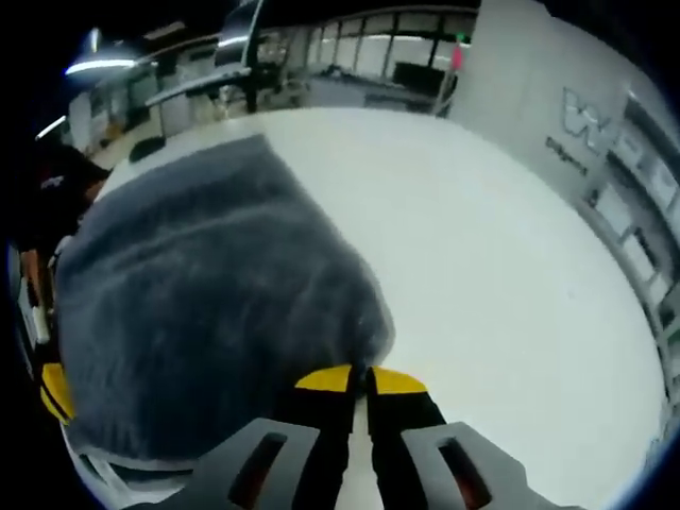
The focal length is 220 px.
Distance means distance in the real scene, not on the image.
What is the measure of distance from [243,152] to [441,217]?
0.923 ft

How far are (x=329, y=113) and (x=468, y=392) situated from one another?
629 millimetres

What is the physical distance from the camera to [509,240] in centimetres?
23.9

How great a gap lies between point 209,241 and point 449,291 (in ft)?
0.641

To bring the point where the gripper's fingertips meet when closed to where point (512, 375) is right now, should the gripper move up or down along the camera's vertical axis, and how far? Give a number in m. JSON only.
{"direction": "down", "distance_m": 0.033}

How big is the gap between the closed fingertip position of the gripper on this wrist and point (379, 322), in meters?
0.021

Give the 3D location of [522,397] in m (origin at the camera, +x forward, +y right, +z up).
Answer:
(0.112, 0.131, -0.105)

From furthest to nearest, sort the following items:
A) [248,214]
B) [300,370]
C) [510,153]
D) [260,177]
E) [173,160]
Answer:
[510,153]
[173,160]
[260,177]
[248,214]
[300,370]

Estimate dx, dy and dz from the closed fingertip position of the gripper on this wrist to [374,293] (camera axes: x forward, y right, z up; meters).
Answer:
(0.026, 0.004, 0.033)

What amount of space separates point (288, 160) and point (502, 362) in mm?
325

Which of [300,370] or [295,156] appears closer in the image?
[300,370]

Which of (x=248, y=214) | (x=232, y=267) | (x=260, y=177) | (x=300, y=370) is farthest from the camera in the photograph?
(x=260, y=177)

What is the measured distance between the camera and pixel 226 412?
0.084 meters

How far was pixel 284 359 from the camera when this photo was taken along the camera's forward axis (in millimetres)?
110

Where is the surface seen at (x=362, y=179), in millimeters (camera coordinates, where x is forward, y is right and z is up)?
(263, 12, 102)

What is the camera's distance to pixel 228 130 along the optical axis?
1.162ft

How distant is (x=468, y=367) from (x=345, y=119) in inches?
21.34

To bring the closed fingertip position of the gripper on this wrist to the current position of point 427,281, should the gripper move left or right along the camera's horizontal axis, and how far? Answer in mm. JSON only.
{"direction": "right", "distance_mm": 49}

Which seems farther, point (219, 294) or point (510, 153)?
point (510, 153)

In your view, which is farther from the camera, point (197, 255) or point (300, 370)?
point (197, 255)

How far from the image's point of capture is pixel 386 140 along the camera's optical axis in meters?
0.389

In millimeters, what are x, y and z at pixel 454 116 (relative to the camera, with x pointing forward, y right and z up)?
(2116, 1233, 1775)

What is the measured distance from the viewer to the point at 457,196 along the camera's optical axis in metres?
0.283

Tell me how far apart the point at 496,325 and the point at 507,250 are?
11.8 centimetres

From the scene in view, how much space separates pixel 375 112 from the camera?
23.40 inches

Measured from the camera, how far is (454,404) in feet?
0.363

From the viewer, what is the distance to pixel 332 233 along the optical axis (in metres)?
0.181
